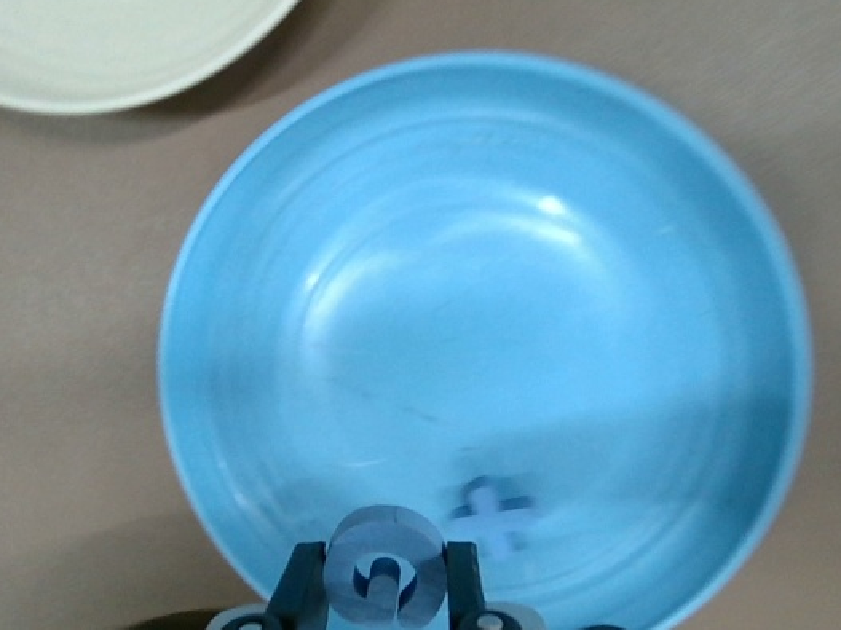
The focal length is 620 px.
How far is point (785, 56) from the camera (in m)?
0.187
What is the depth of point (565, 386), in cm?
20.6
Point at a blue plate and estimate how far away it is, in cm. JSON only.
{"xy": [482, 294], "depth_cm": 20.4}
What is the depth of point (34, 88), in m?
0.191
